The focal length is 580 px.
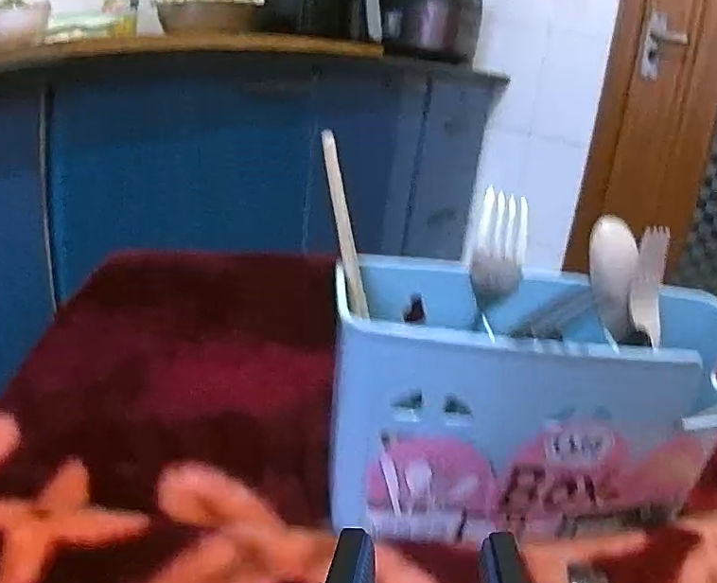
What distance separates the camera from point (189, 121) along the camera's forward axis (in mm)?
705

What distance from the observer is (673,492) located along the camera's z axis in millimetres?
248

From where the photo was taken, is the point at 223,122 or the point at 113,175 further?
the point at 223,122

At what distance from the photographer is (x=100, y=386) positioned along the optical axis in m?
0.325

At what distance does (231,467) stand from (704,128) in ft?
4.647

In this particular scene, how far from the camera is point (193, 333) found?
0.393 m

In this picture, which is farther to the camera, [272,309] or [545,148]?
[545,148]

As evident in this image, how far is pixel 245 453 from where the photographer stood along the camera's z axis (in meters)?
0.297

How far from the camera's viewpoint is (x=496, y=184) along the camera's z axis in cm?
159.1

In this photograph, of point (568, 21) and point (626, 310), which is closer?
point (626, 310)

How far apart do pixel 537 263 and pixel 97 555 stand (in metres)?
1.523

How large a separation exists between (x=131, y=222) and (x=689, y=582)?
26.31 inches

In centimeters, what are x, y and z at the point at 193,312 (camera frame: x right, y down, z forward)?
(-12.2, 1.3, 42.3)

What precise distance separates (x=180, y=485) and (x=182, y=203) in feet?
1.734

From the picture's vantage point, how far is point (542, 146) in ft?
4.894

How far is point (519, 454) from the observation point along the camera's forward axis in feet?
0.724

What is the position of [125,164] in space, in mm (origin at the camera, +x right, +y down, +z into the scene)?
(-274, -156, 640)

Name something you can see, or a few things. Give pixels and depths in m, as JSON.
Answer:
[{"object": "chopstick", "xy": [343, 220], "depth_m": 0.238}, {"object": "dark red flowered cloth", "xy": [145, 431], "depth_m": 0.299}, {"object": "light blue utensil caddy", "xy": [520, 401], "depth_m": 0.210}]
